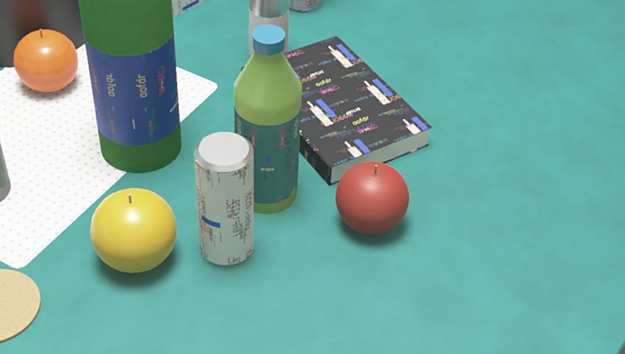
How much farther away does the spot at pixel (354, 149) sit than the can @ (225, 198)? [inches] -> 6.3 inches.
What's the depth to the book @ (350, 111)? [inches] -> 41.9 inches.
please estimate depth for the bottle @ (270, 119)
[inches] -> 35.2 inches.
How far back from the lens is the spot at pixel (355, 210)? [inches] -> 36.5 inches.
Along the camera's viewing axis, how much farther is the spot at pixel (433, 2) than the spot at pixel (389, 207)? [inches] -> 13.9 inches.
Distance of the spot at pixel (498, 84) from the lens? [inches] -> 45.5 inches.
